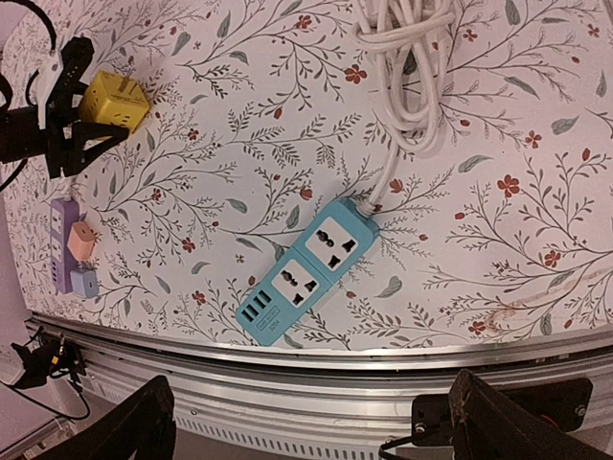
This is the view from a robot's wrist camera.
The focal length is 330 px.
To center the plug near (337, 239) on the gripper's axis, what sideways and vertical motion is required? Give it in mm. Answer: right: 24 millimetres, down: 30 millimetres
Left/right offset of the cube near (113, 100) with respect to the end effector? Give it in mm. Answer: left: 206 millimetres
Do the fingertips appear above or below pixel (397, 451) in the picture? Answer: above
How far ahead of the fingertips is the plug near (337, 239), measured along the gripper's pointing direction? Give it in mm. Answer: 172 millimetres
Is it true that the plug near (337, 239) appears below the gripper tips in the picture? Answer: no
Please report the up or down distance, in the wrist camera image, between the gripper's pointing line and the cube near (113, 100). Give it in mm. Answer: up: 91 millimetres
